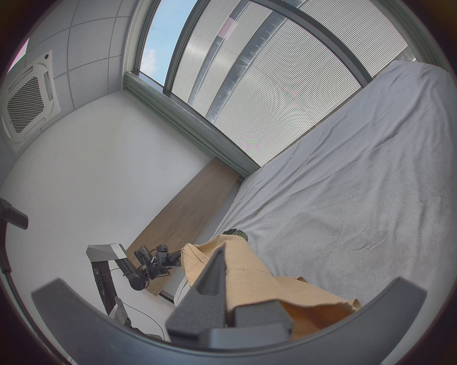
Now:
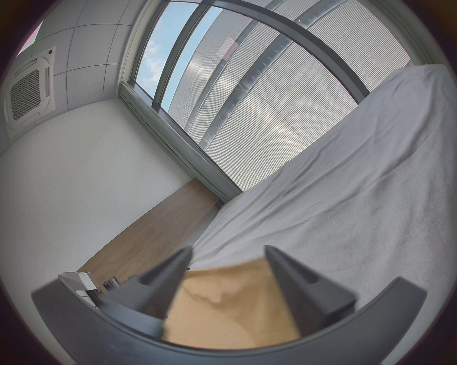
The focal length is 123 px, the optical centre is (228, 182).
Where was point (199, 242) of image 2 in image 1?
[233, 210]
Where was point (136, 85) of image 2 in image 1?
[140, 74]
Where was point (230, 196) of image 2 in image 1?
[249, 171]
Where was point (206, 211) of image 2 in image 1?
[230, 186]
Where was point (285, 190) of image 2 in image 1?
[307, 160]
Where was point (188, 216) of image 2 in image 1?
[215, 191]
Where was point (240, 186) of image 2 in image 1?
[255, 160]
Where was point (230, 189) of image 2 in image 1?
[249, 164]
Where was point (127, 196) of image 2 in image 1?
[157, 181]
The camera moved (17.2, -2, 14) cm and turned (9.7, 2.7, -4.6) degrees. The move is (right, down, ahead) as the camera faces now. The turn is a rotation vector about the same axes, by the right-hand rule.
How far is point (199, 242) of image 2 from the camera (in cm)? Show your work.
Same point in image 1: (233, 210)
Lens distortion: small
With the camera's turn undone = (233, 210) rotated by (-9.7, -2.7, 4.6) degrees = (224, 233)
Parallax in x = 224 − 199 = 25 px
Pixels from centre = 224 − 228 = -4 px
Depth = (focal length × move right − pixels from centre × move ahead) / parallax = (123 × 17.2 − (-4) × 14) / 25 = (2115.6 − (-56)) / 25 = 2171.6 / 25 = 86.9 cm
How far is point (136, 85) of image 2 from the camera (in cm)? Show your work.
Same point in image 1: (140, 74)
Lens distortion: too large to triangulate
Estimated depth ≈ 137.0 cm
